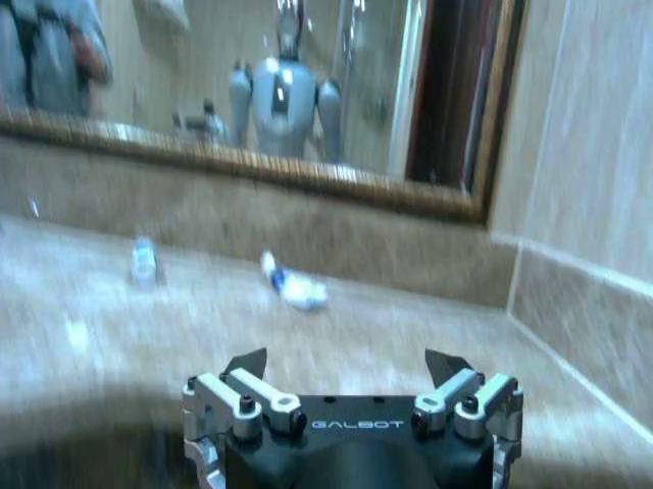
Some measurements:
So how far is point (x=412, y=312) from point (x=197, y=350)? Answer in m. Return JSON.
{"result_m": 0.385}
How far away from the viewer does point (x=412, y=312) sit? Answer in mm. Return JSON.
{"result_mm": 617}
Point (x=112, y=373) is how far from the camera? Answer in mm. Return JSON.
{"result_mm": 332}
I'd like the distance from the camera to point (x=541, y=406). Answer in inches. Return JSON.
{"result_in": 15.9}
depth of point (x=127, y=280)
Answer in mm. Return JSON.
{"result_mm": 539}
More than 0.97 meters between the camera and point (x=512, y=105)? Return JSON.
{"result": false}
